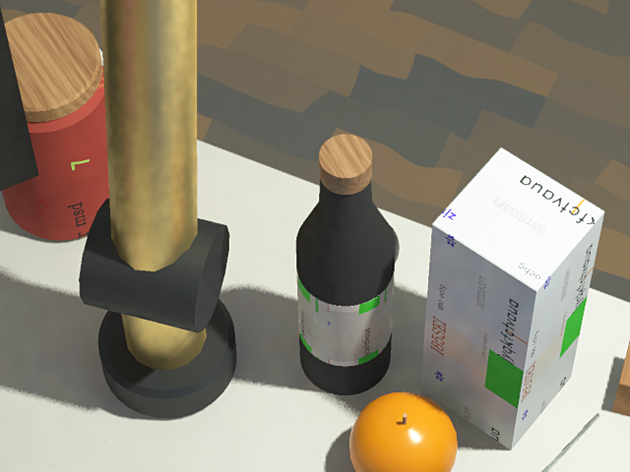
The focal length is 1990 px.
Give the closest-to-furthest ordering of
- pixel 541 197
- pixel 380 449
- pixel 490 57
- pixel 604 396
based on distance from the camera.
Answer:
pixel 541 197, pixel 380 449, pixel 604 396, pixel 490 57

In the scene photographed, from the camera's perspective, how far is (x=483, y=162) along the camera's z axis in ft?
7.853

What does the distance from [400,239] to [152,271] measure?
0.242m

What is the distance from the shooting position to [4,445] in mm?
1281

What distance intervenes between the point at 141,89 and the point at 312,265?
174 mm

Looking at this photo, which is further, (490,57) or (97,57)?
(490,57)

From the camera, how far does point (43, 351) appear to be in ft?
4.325

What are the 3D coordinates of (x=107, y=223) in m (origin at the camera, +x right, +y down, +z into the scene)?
(-0.124, -0.007, 1.188)

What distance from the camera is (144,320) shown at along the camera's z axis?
1.218m

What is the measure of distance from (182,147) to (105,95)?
0.052 metres

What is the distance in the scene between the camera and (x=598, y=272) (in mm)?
2309

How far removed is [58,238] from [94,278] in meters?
0.177

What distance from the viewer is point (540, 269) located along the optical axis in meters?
1.113

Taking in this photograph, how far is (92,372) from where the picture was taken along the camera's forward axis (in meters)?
1.309

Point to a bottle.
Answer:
(345, 275)

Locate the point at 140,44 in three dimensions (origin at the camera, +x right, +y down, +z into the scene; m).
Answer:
(-0.092, -0.101, 1.046)

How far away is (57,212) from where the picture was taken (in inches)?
52.31

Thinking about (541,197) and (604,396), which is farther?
(604,396)
